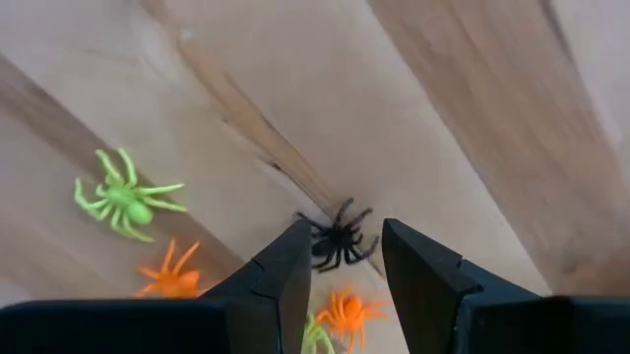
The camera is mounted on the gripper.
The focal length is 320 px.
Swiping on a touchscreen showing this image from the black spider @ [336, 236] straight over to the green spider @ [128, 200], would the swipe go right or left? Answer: Left.
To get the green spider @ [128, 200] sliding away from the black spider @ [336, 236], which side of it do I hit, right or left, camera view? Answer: Right.
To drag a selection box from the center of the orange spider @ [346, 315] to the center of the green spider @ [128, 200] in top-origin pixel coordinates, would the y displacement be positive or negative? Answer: Negative.
